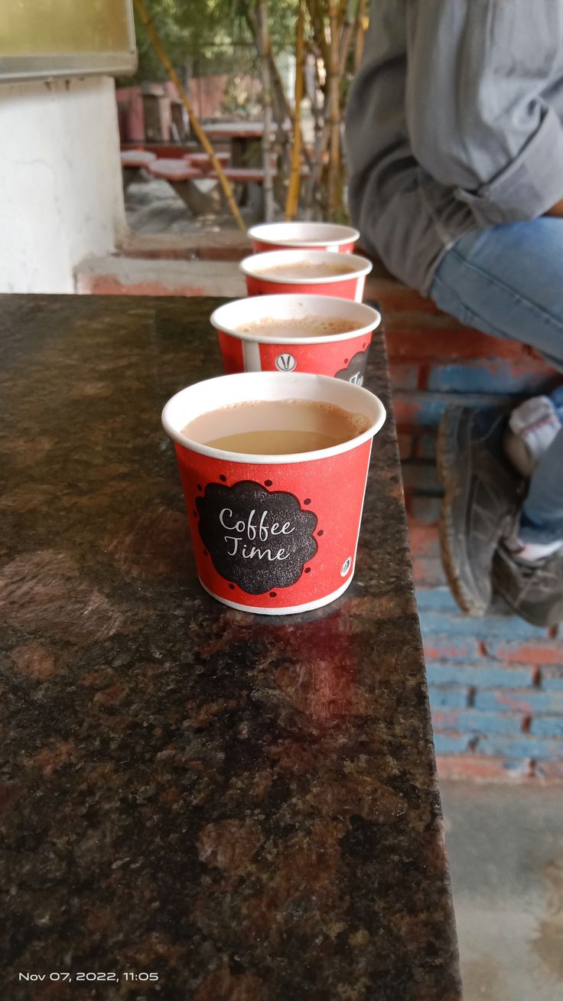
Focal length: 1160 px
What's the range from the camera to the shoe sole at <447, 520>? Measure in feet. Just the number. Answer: 4.7
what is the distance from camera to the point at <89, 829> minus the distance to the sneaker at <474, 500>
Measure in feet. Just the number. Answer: -2.4
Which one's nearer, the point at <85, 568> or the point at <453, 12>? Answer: point at <85, 568>
